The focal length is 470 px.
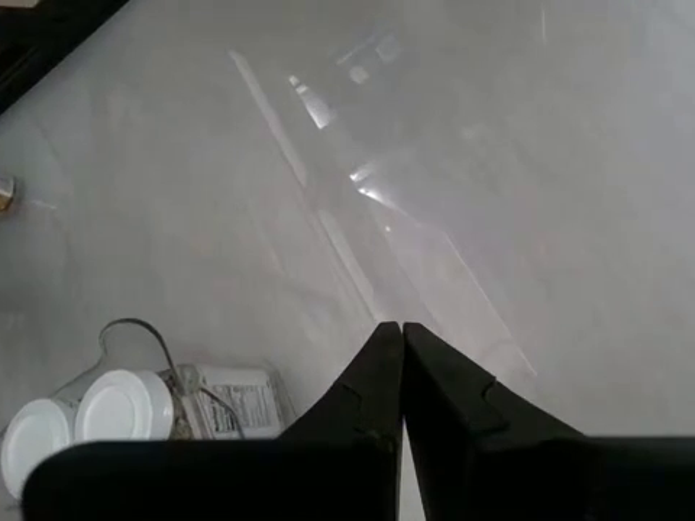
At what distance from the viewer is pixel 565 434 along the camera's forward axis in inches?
2.19

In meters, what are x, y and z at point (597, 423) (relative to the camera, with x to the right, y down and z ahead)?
(0.123, 0.080, 0.227)

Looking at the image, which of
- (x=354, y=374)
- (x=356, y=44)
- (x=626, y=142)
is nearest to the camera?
(x=354, y=374)

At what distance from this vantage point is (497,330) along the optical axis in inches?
10.09

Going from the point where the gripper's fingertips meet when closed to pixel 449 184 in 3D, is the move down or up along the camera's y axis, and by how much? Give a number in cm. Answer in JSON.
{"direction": "up", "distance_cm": 6.6}

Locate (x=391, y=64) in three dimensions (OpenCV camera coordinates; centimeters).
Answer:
(3.1, -13.7, 32.7)

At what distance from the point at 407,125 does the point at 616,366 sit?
0.189 m

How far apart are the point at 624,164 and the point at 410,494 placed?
0.214 m

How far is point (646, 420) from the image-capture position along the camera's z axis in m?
0.219

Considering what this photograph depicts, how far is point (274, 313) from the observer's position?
1.036ft

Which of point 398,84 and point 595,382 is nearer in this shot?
point 595,382

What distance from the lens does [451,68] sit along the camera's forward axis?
308mm

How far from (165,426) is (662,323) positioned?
237 millimetres

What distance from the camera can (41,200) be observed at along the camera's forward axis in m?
0.449

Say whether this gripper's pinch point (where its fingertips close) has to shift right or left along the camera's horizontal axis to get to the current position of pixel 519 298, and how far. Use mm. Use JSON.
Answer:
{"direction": "right", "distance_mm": 82}

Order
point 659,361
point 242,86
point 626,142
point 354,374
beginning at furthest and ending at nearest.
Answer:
point 242,86 > point 626,142 > point 659,361 > point 354,374

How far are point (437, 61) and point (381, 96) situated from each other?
0.143 ft

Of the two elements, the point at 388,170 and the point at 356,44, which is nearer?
the point at 388,170

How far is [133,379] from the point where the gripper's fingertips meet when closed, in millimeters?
144

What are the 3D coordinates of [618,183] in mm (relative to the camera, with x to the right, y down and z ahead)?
(147, -42, 250)

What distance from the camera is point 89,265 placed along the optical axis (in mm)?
399

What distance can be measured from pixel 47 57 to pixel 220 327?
1.220 feet

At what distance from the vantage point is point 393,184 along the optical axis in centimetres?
30.4

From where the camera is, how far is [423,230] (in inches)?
11.33

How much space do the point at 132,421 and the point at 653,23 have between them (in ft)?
1.118

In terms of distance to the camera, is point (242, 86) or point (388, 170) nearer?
point (388, 170)

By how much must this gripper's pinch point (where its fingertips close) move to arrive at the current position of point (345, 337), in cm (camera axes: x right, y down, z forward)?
(-1.4, 2.9, 18.2)
